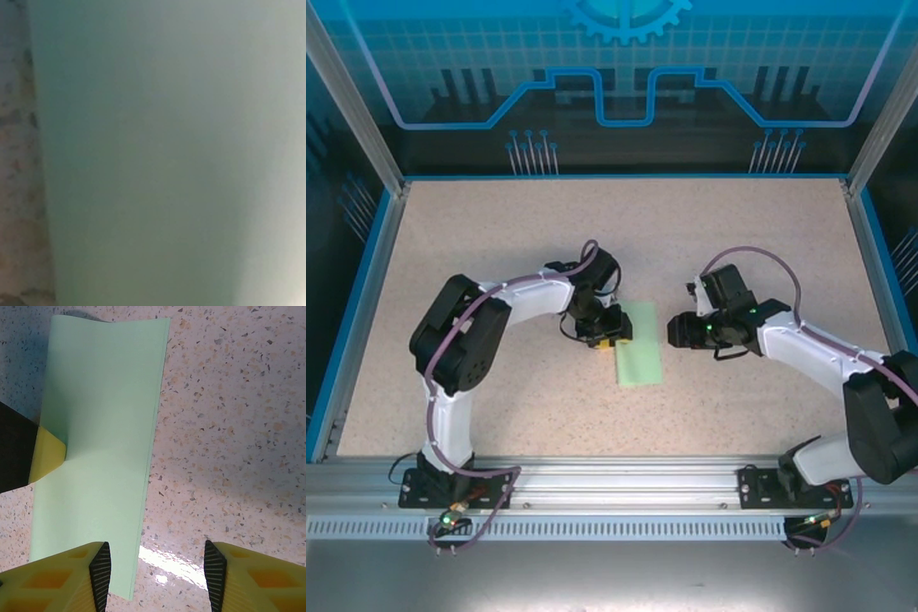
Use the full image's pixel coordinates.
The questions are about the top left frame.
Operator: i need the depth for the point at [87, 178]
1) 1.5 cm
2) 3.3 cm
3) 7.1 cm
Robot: 3)
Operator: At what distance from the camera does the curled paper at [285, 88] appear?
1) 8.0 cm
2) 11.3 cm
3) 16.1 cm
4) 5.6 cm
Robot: 1)
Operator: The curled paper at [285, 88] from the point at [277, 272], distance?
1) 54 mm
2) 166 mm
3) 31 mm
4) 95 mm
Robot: 3)
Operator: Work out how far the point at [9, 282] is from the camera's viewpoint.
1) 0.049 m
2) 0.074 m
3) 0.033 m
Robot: 2)
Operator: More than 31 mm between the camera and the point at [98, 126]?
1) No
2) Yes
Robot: 2)
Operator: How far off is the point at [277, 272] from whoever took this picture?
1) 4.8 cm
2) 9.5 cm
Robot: 2)
